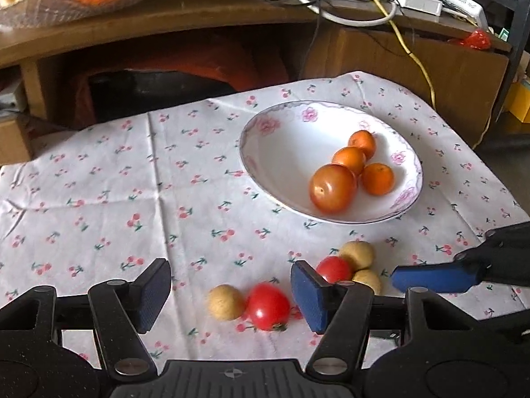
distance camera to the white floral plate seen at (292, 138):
358 mm.
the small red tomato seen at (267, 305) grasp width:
29 mm.
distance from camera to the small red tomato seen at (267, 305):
206 mm.
